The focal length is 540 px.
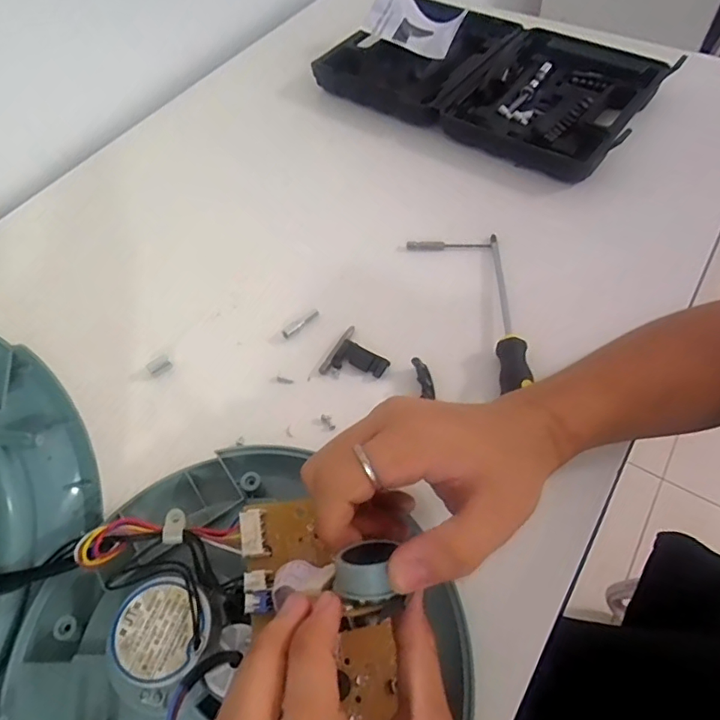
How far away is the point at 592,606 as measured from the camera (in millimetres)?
946

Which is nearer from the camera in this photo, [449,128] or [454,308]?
[454,308]

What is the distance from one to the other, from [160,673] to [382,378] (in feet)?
0.764

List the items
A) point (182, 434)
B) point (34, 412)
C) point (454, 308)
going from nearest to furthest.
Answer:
point (34, 412), point (182, 434), point (454, 308)

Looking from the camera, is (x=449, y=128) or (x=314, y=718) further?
(x=449, y=128)

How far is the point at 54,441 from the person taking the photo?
0.327 meters

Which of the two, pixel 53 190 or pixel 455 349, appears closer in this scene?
pixel 455 349

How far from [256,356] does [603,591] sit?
816 millimetres

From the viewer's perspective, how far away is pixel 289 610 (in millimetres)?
217

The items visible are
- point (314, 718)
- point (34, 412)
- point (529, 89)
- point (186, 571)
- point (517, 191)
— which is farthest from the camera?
point (529, 89)

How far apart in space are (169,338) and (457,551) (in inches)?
12.19

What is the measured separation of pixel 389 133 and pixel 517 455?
0.424 m

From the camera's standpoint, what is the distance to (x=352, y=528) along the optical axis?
0.841ft

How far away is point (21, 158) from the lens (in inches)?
40.75

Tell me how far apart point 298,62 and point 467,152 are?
0.220 metres

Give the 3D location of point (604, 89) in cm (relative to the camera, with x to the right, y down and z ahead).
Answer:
(25.2, -27.8, 55.4)

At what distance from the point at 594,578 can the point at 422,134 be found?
79.5 centimetres

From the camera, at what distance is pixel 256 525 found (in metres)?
0.304

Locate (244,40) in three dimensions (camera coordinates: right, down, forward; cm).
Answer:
(-21.9, -60.5, 101.8)

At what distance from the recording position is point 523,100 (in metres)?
0.566

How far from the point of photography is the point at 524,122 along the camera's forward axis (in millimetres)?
544

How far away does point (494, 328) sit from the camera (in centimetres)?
41.6

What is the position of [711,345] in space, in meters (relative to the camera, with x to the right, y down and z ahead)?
(0.221, -0.009, 0.339)
